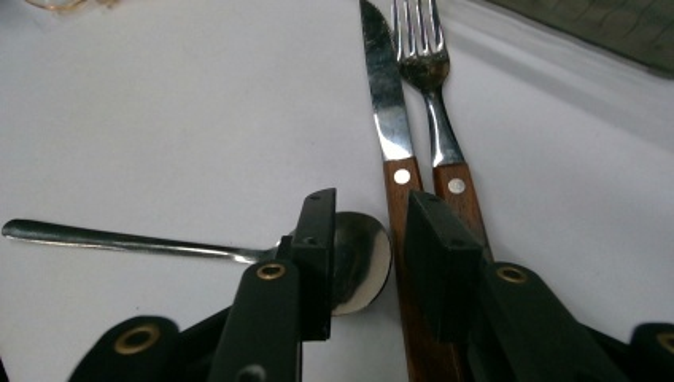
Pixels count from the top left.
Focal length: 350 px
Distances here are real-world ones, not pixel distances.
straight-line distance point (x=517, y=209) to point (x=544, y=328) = 81 millimeters
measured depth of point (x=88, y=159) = 178 millimeters
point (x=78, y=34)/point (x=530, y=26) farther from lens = point (x=78, y=34)
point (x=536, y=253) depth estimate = 118 millimeters
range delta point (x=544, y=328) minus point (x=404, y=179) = -76 millimeters
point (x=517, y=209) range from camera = 126 millimeters
